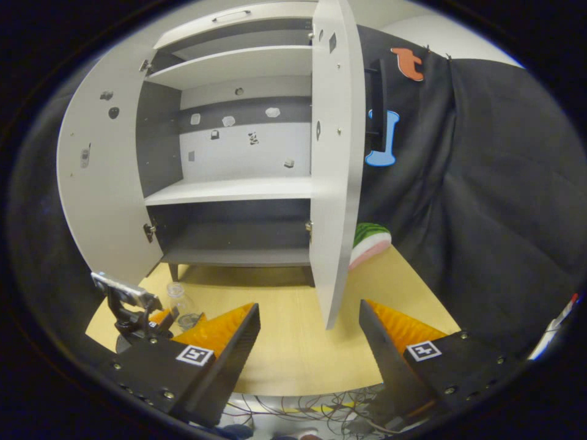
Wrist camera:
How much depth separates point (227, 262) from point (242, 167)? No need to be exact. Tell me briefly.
Approximately 122 mm.
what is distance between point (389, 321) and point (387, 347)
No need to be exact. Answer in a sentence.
It comes to 27 mm.
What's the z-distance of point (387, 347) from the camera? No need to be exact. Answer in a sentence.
The depth is 76 mm.
